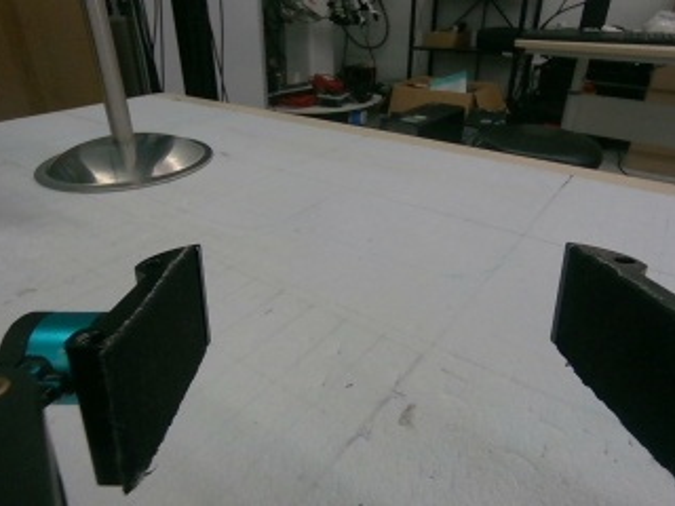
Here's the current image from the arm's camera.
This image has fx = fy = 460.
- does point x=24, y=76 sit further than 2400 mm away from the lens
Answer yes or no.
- no
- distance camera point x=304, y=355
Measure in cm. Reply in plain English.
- The distance from the camera to point x=304, y=355 is 19.3 cm.
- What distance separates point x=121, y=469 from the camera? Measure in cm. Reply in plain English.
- Seen from the camera, point x=121, y=469 lies at a depth of 6.4 cm.
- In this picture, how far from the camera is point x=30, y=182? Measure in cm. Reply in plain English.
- Along the camera's viewing axis, point x=30, y=182 is 37.0 cm out.
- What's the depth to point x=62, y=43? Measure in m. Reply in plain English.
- From the lens, point x=62, y=43 is about 1.718 m away.
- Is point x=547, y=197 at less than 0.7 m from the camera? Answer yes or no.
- yes
